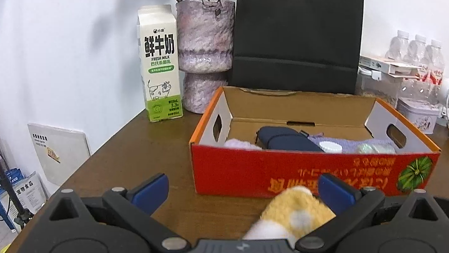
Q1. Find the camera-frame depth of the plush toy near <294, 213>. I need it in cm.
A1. 17.7 cm

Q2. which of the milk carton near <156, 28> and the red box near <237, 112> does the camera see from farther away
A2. the red box

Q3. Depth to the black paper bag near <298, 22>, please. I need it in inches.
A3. 16.4 in

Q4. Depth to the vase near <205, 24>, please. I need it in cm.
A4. 41.7 cm

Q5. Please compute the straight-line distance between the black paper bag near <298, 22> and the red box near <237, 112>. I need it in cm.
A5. 21.3 cm

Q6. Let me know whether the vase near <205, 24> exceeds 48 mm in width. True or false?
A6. true

